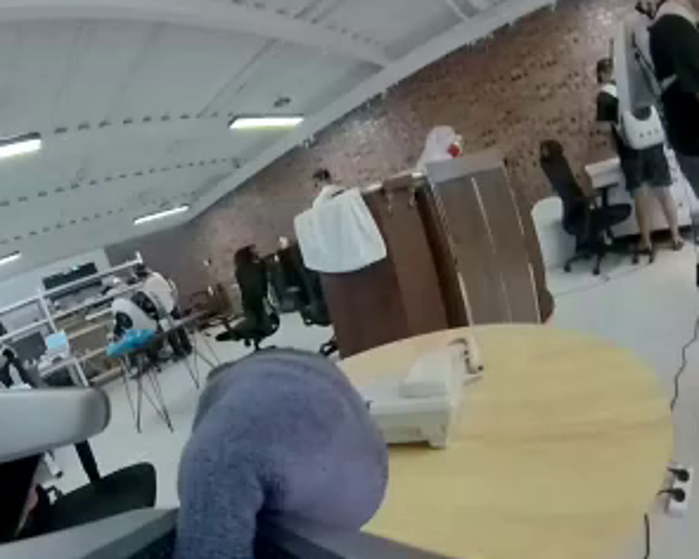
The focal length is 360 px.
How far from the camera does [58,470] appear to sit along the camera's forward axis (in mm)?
1848

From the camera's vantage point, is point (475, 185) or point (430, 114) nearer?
point (475, 185)

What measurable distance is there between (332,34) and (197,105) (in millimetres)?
1588

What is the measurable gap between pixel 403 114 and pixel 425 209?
3691mm

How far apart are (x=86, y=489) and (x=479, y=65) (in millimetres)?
4888

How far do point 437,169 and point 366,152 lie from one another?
3.794m

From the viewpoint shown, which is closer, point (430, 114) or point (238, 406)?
point (238, 406)

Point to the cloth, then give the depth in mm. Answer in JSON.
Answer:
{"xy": [261, 455], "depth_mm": 90}

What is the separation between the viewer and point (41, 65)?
176.2 centimetres

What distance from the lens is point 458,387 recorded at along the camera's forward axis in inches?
16.36

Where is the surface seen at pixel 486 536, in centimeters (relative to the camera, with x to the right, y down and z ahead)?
(12.1, 19.0, 24.6)

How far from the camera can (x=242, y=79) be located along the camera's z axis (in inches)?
138.17

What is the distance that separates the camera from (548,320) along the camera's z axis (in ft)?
6.538

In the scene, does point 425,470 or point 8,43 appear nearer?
point 425,470

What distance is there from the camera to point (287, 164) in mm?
5371

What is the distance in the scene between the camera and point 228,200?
526.4cm

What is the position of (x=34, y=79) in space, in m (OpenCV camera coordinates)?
(-2.131, -1.631, 1.829)

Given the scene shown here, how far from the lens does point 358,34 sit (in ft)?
11.824
